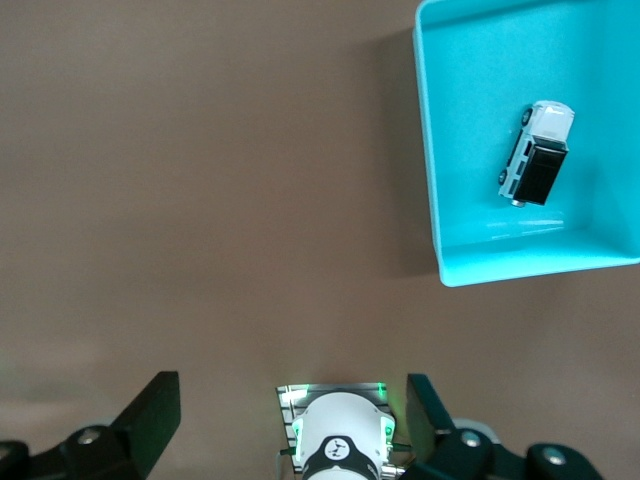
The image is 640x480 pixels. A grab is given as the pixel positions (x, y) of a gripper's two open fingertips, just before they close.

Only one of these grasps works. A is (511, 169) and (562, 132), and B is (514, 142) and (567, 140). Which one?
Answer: B

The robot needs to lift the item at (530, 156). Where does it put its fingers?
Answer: [[506, 156], [570, 140]]

